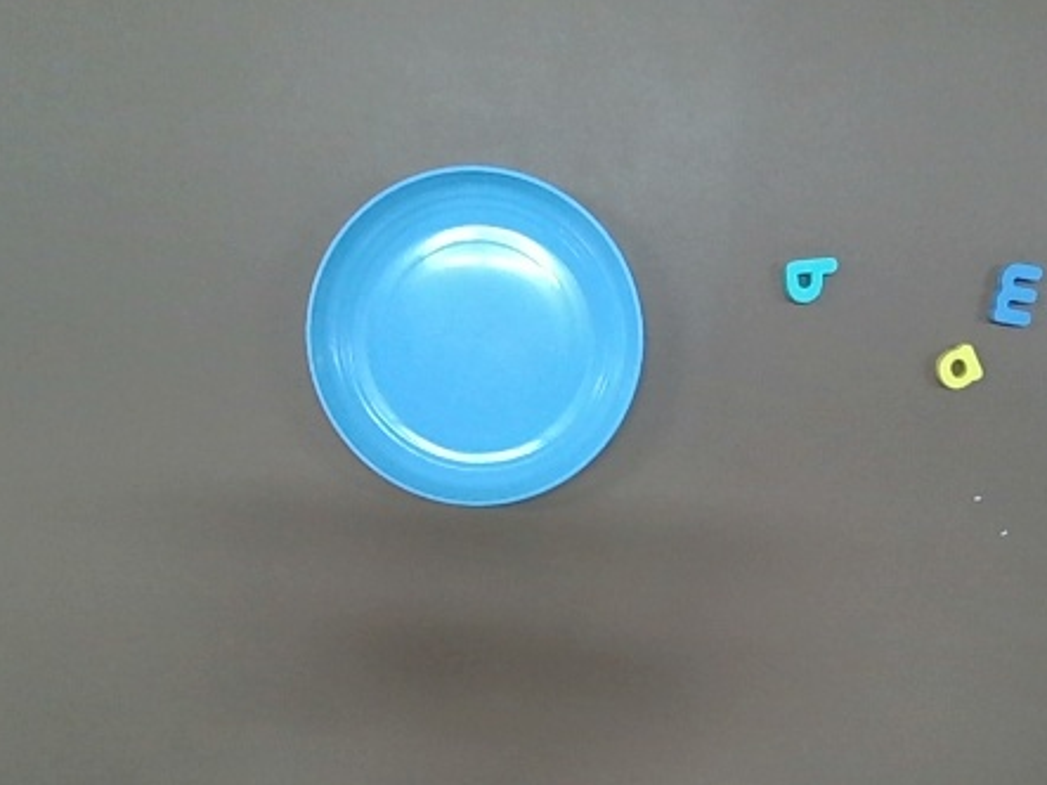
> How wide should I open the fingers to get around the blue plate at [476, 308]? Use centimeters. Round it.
20 centimeters
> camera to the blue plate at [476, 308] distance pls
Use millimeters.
552 millimeters
